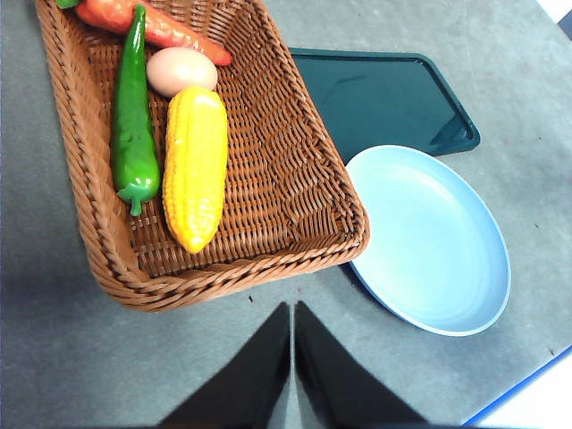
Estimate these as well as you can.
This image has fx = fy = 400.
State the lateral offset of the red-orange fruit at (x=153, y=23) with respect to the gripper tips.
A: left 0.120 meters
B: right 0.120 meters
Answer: A
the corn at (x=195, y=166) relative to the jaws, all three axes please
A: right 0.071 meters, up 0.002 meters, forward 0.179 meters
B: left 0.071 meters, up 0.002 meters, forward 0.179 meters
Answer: B
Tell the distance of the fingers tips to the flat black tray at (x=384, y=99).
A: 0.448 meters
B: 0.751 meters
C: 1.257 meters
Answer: A
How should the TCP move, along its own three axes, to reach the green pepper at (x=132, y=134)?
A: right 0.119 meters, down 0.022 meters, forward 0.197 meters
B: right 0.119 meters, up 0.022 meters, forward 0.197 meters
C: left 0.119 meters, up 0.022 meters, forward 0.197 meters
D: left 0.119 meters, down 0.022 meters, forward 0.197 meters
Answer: C
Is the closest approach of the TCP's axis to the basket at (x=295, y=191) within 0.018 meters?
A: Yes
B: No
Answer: B
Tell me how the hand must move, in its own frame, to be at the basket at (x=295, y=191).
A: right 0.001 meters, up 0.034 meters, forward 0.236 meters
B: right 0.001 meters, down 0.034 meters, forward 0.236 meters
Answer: B
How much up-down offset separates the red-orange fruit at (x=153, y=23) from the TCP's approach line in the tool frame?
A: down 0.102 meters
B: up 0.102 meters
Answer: B
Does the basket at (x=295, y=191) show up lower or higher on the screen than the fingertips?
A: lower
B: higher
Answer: B
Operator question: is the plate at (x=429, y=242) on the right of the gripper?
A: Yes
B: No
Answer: A
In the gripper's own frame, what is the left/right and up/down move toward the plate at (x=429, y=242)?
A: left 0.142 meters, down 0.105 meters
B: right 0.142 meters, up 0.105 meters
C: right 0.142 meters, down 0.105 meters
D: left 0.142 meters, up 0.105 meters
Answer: C
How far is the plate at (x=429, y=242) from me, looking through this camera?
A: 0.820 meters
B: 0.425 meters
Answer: B
